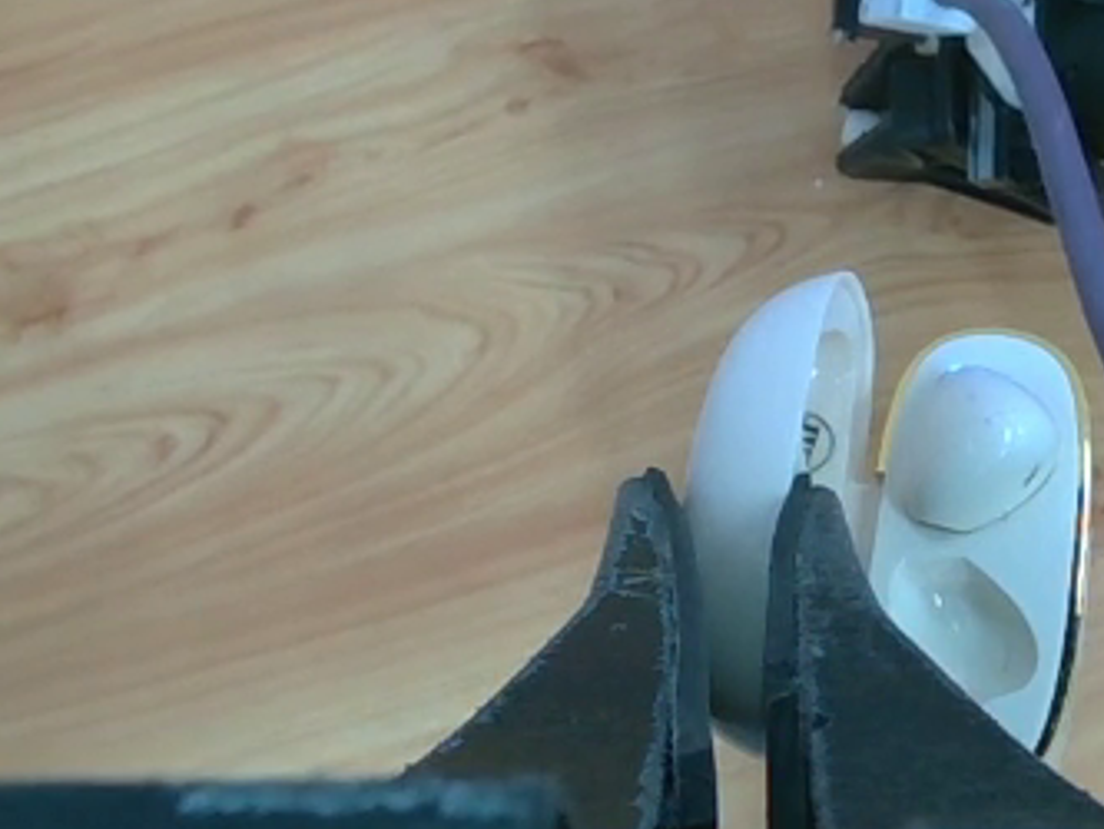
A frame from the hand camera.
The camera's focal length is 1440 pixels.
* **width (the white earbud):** 0.7 in
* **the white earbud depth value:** 6.0 in
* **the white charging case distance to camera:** 5.8 in
